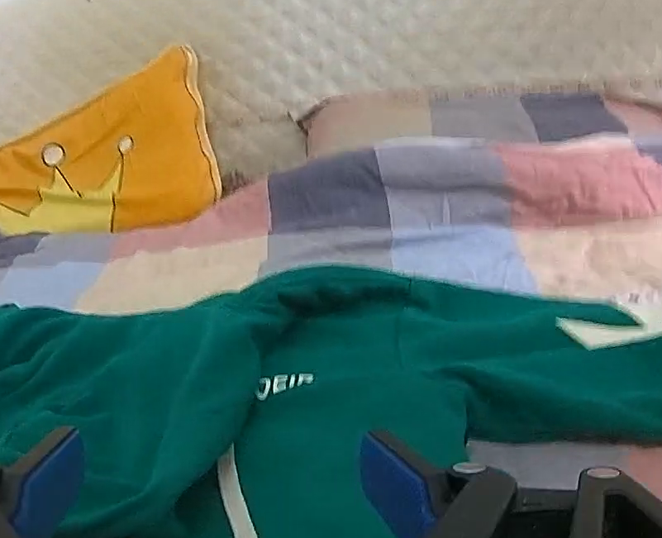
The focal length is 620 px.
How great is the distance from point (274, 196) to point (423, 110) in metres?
0.33

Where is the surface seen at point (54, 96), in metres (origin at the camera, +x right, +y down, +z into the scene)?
(-0.575, -0.377, 1.177)

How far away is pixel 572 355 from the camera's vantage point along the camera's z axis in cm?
45.2

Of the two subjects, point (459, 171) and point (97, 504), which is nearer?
point (97, 504)

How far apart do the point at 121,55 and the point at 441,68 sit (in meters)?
0.63

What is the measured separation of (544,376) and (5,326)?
1.478 ft

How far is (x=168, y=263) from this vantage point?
798mm

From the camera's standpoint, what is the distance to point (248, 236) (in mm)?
835

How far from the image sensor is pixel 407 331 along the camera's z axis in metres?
0.53

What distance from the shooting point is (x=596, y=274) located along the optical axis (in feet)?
2.21

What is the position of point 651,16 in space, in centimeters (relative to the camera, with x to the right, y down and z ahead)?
(63.4, -47.9, 99.4)

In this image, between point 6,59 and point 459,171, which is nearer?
point 459,171

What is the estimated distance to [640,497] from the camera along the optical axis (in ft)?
0.27

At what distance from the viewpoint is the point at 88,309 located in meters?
0.72

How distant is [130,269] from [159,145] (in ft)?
1.08

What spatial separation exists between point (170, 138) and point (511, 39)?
0.65 metres

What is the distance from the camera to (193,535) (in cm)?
33.9

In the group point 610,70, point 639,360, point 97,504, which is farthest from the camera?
point 610,70

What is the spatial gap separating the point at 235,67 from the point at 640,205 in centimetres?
76.5

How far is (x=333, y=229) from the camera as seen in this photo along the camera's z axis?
81.3 cm

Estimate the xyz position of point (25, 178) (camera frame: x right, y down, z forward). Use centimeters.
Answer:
(-58.4, -18.3, 107.3)

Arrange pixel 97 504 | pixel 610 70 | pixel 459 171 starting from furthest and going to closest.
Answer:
pixel 610 70 → pixel 459 171 → pixel 97 504

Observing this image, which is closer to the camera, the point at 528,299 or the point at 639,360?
the point at 639,360
